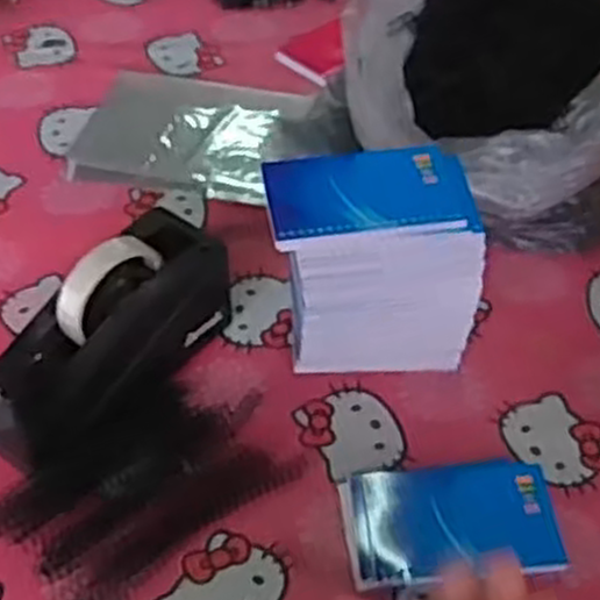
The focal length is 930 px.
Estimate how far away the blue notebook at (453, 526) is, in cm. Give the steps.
Edges: (344, 534), (554, 511)
Physical size ≈ 14.5 cm
Apparent size = sqrt((554 - 344)^2 + (534 - 511)^2) = 211 px
Depth = focal length * physical size / apparent size = 930 * 14.5 / 211 = 63.9 cm
